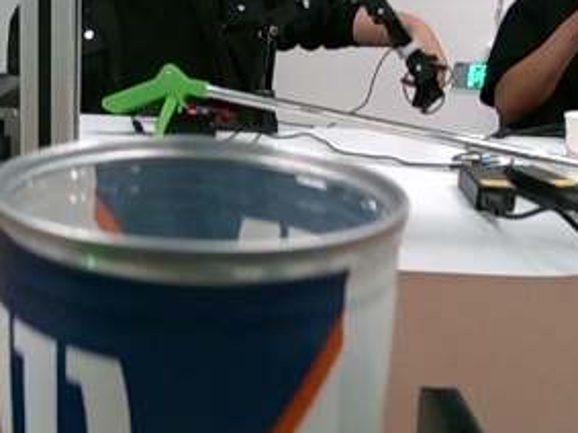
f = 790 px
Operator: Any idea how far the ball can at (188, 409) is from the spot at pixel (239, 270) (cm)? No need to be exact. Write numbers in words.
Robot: Two centimetres
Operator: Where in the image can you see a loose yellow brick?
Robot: Not in this picture
